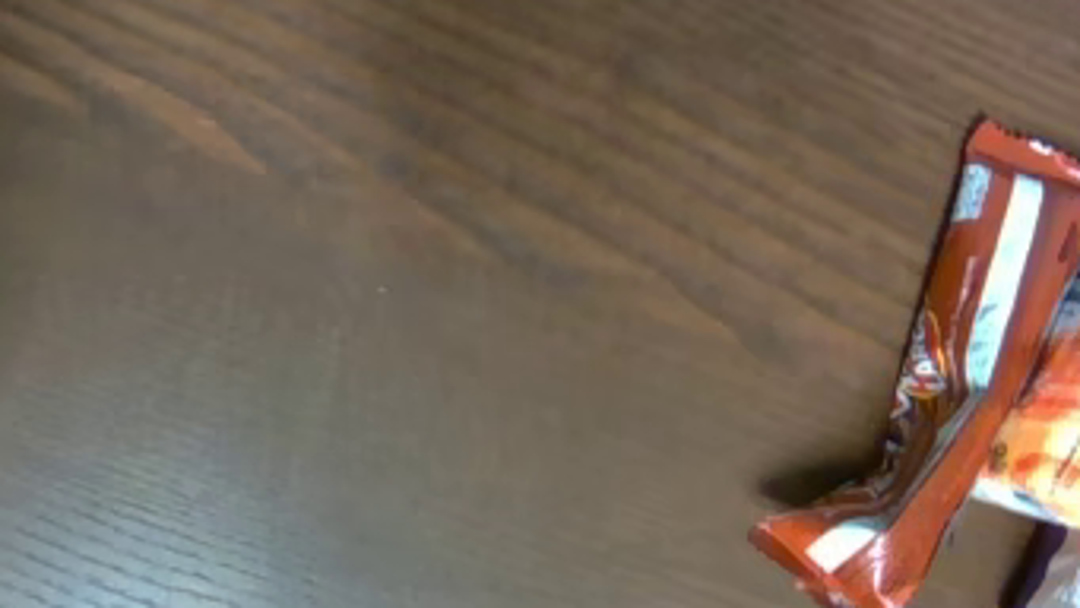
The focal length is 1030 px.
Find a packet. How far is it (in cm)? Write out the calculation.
Pixel: (850, 546)
Endpoints: (815, 597), (1058, 153)
Size in the image = √((1058 − 815)² + (597 − 153)²) = 506 px
Physical size ≈ 16.9 cm
Depth = focal length × physical size / size in the image = 1030 × 16.9 / 506 = 34.4 cm
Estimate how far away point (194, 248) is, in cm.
32.7
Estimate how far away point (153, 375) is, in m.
0.330
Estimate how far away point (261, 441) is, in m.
0.335
